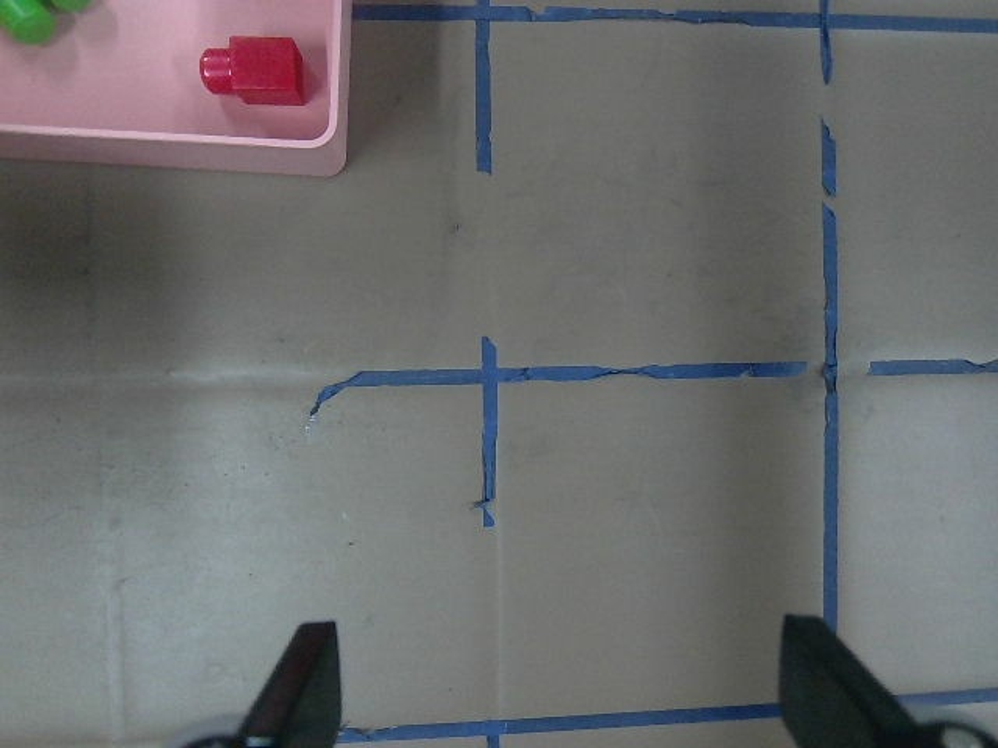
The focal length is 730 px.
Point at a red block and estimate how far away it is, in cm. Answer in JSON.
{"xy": [261, 70], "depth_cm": 43.7}
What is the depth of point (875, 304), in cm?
50.6
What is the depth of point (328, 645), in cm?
13.8
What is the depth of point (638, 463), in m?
0.496
